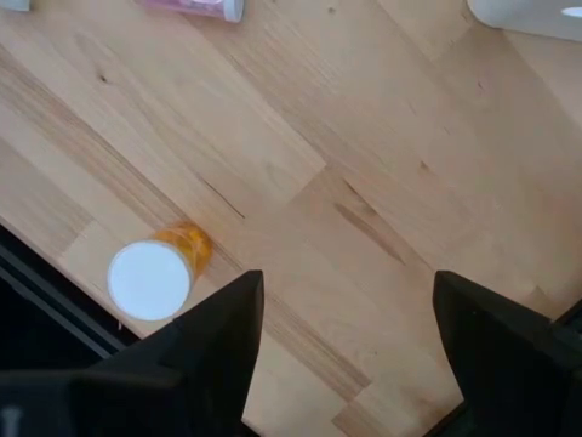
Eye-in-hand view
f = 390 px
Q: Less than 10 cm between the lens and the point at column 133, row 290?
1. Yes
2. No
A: 2. No
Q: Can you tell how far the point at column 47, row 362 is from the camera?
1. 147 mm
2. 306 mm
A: 2. 306 mm
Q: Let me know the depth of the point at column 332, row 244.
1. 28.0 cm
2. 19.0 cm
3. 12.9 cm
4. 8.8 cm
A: 1. 28.0 cm
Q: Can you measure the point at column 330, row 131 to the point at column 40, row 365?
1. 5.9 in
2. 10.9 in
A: 2. 10.9 in
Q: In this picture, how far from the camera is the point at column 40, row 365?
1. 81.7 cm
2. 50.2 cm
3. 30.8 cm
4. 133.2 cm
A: 3. 30.8 cm
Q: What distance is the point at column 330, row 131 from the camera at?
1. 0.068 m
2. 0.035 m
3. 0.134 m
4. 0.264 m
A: 4. 0.264 m
